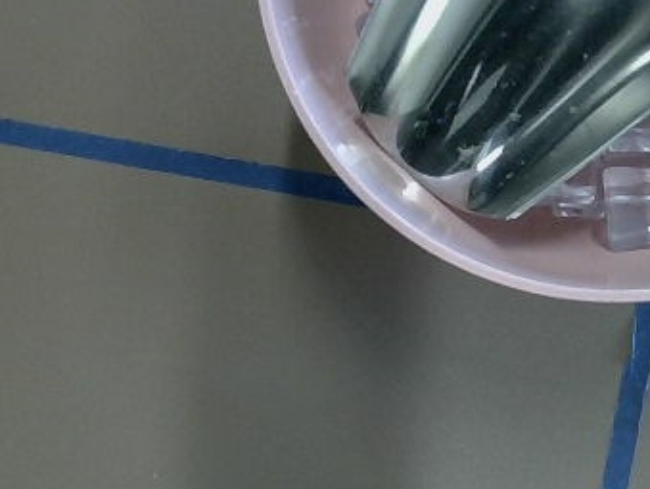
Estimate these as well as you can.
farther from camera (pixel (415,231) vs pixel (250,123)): pixel (250,123)
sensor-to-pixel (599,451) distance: 0.33 m
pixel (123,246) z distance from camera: 0.37 m
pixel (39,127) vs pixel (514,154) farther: pixel (39,127)
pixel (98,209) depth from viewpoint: 0.37 m
